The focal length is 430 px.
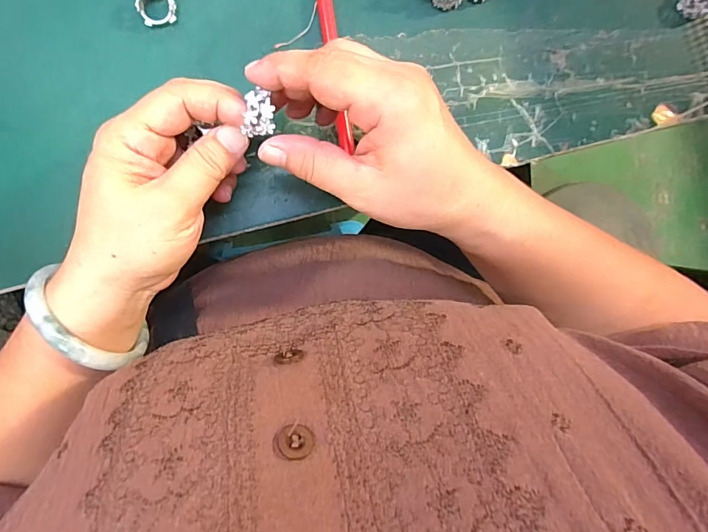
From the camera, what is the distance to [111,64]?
24.6 cm

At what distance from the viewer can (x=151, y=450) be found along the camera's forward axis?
153 millimetres

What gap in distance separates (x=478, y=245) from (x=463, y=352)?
0.209ft

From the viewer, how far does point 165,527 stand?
0.136 metres

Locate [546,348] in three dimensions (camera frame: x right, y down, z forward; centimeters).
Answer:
(8.0, 3.4, 19.0)

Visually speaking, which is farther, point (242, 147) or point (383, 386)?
point (242, 147)

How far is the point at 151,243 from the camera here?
187 mm

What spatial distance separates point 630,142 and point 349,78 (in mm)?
1174

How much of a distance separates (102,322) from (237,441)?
3.96 inches

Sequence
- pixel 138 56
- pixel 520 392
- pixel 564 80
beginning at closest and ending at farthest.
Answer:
pixel 520 392, pixel 138 56, pixel 564 80

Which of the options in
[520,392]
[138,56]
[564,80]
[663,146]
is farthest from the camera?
[663,146]

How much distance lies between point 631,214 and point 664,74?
0.889 metres

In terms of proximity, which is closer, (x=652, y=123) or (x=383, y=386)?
(x=383, y=386)

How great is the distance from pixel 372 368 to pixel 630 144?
46.41 inches

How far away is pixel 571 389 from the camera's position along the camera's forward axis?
17.5 centimetres

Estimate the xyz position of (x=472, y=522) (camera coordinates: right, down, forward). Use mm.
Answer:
(36, 79, 143)

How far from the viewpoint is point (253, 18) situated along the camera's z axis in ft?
0.841

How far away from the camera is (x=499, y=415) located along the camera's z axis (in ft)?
0.534

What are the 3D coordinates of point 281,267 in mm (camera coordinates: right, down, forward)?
(-57, 0, 328)

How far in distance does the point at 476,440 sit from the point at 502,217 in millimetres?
106

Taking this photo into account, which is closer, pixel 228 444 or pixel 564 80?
pixel 228 444

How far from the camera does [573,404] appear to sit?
0.557 ft

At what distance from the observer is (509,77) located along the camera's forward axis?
0.283 metres
